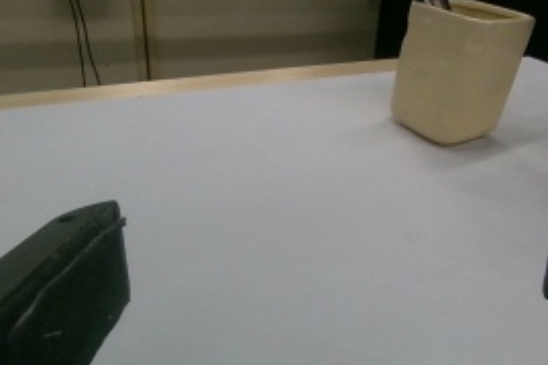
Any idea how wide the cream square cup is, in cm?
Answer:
Approximately 9.6 cm.
